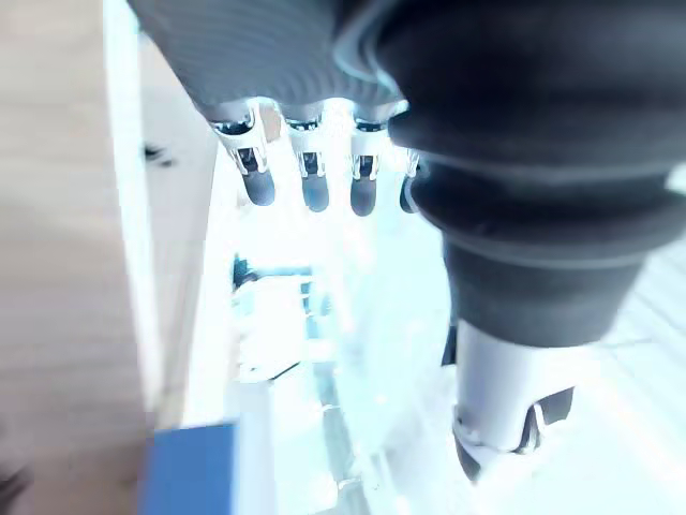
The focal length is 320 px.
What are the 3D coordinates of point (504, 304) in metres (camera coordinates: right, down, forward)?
(0.052, 0.013, 0.111)

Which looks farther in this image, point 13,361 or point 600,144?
point 13,361

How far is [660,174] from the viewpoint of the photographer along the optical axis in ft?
0.173

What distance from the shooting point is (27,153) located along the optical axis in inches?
5.01

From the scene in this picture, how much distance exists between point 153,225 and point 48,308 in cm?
23.1

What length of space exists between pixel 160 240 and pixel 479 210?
1.212 ft

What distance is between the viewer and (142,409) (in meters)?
0.207

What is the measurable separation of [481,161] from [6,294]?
0.691ft

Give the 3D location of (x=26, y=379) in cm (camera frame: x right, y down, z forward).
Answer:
(-17.8, 6.1, 17.4)

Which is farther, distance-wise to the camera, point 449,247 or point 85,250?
point 85,250

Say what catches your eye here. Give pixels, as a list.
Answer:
- folder (193, 472)

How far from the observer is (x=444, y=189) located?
68mm

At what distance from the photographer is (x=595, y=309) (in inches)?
4.09

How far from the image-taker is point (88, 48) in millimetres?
117

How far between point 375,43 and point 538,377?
0.154m

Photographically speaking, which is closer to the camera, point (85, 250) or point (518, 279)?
point (518, 279)

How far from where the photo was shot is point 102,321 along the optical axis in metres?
0.170

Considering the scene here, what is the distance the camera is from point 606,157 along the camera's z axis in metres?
0.047
